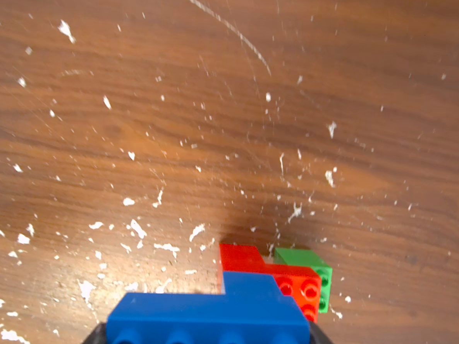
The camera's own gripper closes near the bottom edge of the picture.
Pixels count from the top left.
The distance separating the green square lego brick from the fingertips is 13.9cm.
